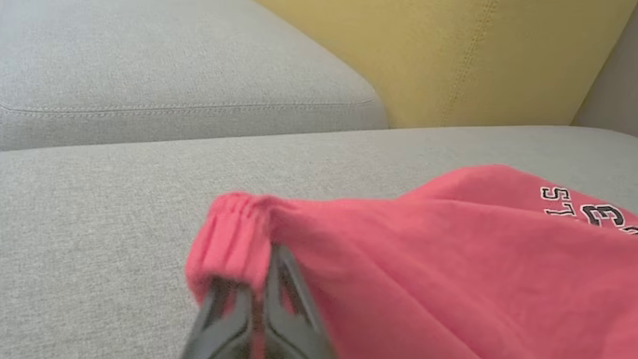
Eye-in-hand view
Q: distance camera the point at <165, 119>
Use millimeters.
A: I'd estimate 526 mm.
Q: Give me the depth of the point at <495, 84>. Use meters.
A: The camera is 0.681 m from the point at <495, 84>.
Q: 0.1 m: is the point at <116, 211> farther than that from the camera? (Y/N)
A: Y.
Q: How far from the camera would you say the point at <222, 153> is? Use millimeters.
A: Estimated at 374 mm.
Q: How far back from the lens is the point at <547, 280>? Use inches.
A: The depth is 6.5 in.
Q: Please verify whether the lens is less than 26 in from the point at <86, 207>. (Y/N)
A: Y.
